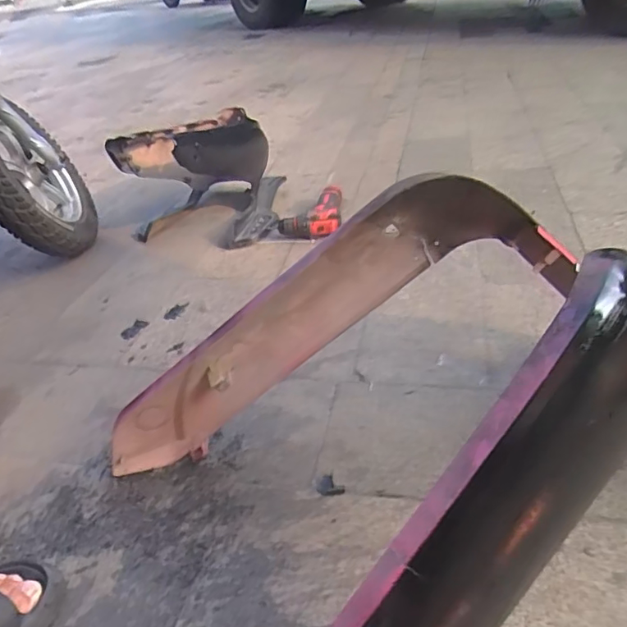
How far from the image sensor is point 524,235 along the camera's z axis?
612 millimetres

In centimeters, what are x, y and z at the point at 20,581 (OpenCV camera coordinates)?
(-30.4, 27.8, 55.9)

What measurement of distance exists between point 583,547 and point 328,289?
1.246 ft

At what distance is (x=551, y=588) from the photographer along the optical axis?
516mm

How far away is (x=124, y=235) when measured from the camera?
1264 millimetres

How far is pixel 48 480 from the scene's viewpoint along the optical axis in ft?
2.297

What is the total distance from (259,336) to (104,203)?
1.026 meters

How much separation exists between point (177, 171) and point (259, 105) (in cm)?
104.9

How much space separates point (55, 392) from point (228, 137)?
687 millimetres

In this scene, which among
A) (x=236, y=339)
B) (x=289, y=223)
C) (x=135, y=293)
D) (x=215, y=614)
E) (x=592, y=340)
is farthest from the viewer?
(x=289, y=223)

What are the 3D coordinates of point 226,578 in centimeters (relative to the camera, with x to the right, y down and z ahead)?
(-9.1, 27.6, 56.2)

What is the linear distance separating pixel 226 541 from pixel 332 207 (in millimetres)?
778

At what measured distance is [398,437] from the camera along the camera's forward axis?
691 millimetres

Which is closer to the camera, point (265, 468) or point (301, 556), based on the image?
point (301, 556)

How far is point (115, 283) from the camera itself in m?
1.107

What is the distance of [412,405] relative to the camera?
74.1 cm

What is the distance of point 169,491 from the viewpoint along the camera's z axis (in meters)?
0.664

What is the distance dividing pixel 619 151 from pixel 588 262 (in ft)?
4.057

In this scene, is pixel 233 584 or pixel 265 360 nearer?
pixel 233 584

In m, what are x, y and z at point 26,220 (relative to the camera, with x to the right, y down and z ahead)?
(-0.559, -0.182, 1.050)

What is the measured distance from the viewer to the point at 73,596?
56.6 centimetres

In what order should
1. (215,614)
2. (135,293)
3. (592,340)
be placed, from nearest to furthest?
(592,340)
(215,614)
(135,293)

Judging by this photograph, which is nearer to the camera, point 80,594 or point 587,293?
point 587,293
